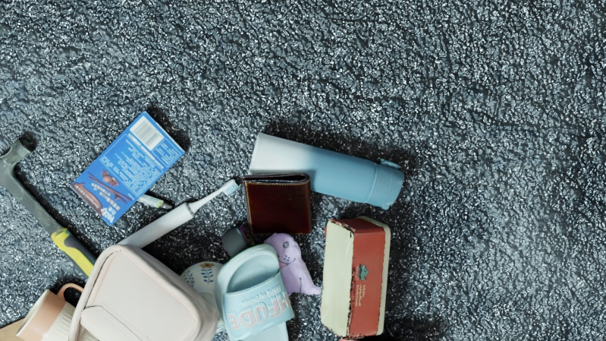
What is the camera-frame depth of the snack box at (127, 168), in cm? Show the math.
Opposite edges: (89, 205), (165, 130)
Real size parallel to the image plane ≈ 15.8 cm
Apparent size = √((165 - 89)² + (205 - 130)²) = 107 px
Focal length ≈ 700 px
Distance from the camera = focal length × real size / apparent size = 700 × 15.8 / 107 = 103.4 cm
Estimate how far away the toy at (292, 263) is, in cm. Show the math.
Opposite edges: (274, 233), (306, 294)
Real size parallel to the image plane ≈ 10.5 cm
Apparent size = √((306 - 274)² + (294 - 233)²) = 69 px
Distance from the camera = focal length × real size / apparent size = 700 × 10.5 / 69 = 106.5 cm
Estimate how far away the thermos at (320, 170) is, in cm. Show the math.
Opposite edges: (252, 151), (401, 189)
Real size parallel to the image plane ≈ 22.1 cm
Apparent size = √((401 - 252)² + (189 - 151)²) = 154 px
Distance from the camera = focal length × real size / apparent size = 700 × 22.1 / 154 = 100.5 cm
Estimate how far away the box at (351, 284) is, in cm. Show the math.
Opposite edges: (360, 216), (351, 338)
Real size parallel to the image plane ≈ 17.9 cm
Apparent size = √((360 - 351)² + (338 - 216)²) = 122 px
Distance from the camera = focal length × real size / apparent size = 700 × 17.9 / 122 = 102.7 cm
